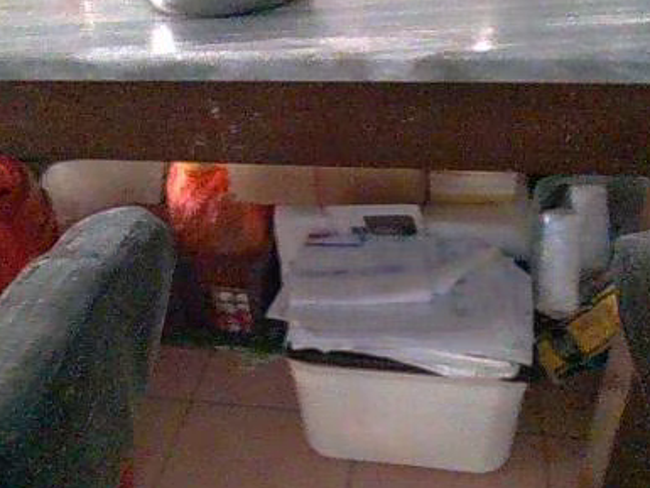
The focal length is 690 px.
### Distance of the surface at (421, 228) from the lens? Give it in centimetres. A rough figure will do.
Along the camera's viewing axis, the surface at (421, 228) is 99 centimetres out.

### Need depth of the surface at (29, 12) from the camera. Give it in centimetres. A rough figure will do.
From where the picture was taken, the surface at (29, 12) is about 53 centimetres away.

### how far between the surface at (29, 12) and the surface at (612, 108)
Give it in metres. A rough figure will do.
Between the surface at (29, 12) and the surface at (612, 108), the distance is 0.44 metres.

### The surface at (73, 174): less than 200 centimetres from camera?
Yes.

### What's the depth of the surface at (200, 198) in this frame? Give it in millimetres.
Along the camera's viewing axis, the surface at (200, 198) is 1106 millimetres out.

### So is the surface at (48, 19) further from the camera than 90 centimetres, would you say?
No.

